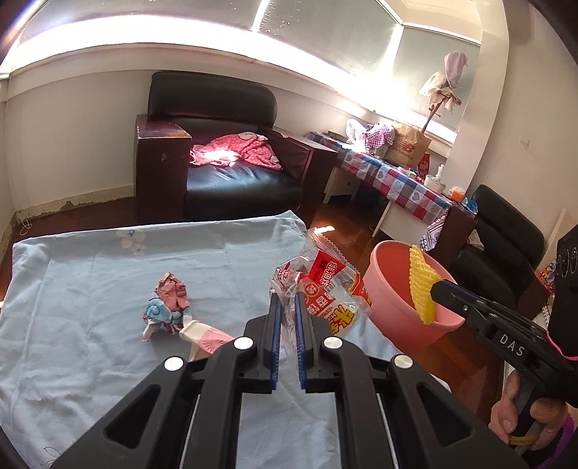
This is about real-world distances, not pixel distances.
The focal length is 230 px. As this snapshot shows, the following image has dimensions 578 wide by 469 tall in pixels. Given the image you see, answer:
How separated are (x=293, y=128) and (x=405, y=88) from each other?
1.310 meters

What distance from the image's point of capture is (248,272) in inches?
12.25

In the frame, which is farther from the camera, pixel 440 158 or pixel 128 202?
pixel 440 158

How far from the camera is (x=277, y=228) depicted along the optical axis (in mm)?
405

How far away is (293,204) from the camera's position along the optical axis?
106.2 centimetres

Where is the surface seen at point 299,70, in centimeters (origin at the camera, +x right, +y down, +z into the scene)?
(7.6, -122.1, 135.7)

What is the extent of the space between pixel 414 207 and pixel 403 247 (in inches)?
41.68

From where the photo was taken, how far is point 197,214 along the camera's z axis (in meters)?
0.789

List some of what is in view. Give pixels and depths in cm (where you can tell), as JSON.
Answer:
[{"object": "table", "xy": [70, 288]}, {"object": "pink bin", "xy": [386, 284], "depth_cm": 30.2}, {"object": "black armchair", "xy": [224, 156], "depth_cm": 101.6}, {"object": "net", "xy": [423, 284]}, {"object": "pink-and-white packet", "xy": [206, 334], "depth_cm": 18.8}, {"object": "crumpled pink-and-blue wrapper", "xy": [167, 306], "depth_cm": 19.1}]

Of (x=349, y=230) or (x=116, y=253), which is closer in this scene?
(x=116, y=253)

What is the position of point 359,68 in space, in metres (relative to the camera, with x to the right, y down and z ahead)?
(0.660, -1.580, 1.631)

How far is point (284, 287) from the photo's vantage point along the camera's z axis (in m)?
0.134

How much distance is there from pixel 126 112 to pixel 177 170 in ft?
2.459

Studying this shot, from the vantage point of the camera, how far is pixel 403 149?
158.4cm

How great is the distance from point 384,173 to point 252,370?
159.5 cm

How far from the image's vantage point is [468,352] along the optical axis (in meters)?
0.840

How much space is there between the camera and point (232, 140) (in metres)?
1.118
